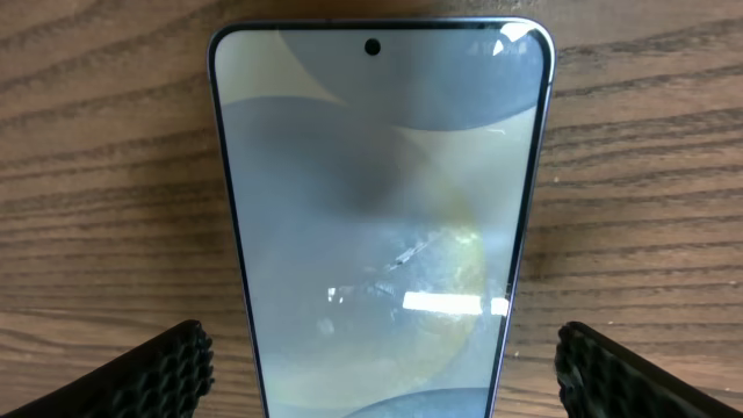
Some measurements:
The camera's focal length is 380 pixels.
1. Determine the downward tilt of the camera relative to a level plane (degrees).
67 deg.
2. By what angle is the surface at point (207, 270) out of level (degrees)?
0 deg.
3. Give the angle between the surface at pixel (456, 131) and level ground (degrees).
1 deg.
